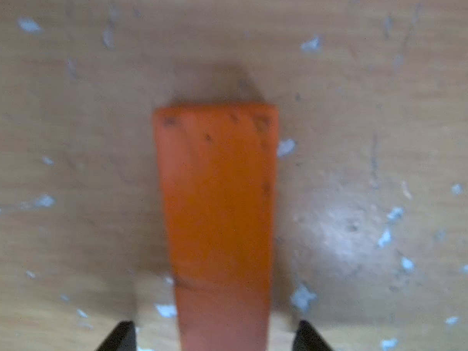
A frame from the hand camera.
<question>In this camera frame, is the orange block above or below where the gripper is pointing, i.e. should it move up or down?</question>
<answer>Up.</answer>
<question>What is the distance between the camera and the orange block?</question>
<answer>7.9 centimeters.</answer>
